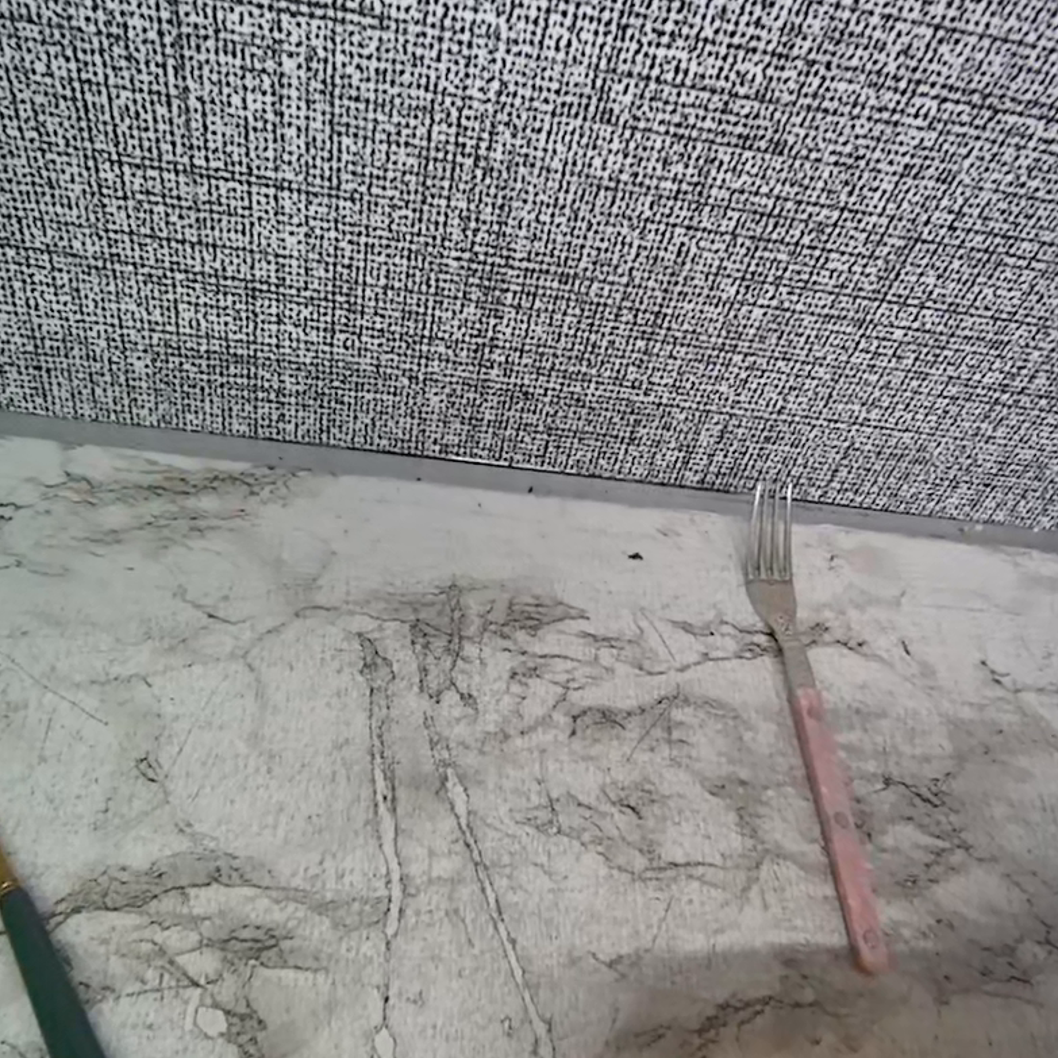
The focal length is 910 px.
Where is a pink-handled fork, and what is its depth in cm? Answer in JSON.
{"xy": [772, 508], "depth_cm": 46.1}
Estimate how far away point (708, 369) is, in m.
0.43
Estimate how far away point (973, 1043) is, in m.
0.35
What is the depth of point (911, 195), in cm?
36.8
